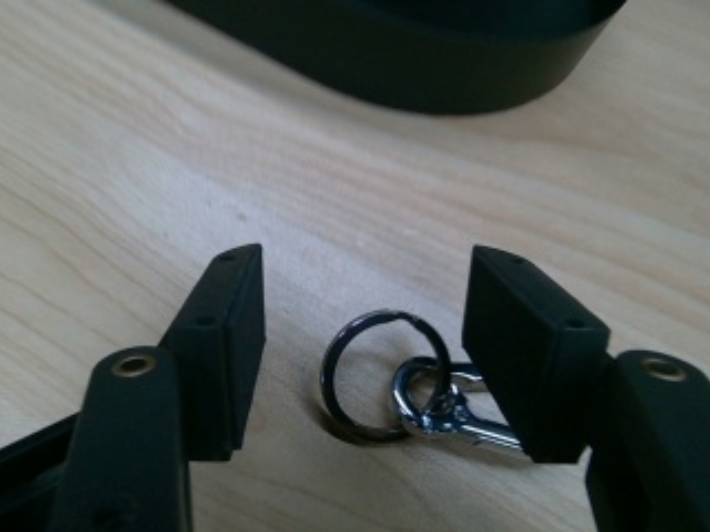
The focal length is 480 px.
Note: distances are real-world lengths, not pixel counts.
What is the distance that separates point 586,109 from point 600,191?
0.112 ft

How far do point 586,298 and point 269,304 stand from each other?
88mm

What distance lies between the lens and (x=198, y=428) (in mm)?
69

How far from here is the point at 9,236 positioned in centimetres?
11.1

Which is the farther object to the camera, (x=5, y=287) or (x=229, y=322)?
(x=5, y=287)

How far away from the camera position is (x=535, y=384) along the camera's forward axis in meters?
0.076

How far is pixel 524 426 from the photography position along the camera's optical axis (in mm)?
79

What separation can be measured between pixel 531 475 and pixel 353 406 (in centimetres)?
4.4

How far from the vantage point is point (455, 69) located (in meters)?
0.137

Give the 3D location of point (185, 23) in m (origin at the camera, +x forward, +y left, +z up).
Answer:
(0.149, 0.054, 0.077)

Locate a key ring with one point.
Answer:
(382,373)

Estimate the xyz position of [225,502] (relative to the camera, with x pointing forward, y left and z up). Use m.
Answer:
(0.098, 0.027, -0.049)

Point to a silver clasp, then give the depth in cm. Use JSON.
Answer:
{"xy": [455, 408], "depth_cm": 11.3}

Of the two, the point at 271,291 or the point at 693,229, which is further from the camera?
the point at 693,229

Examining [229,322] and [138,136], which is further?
[138,136]

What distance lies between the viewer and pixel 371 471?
0.107 m

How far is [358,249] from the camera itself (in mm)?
129

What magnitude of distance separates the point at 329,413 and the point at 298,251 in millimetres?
41

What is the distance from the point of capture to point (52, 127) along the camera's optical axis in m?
0.125
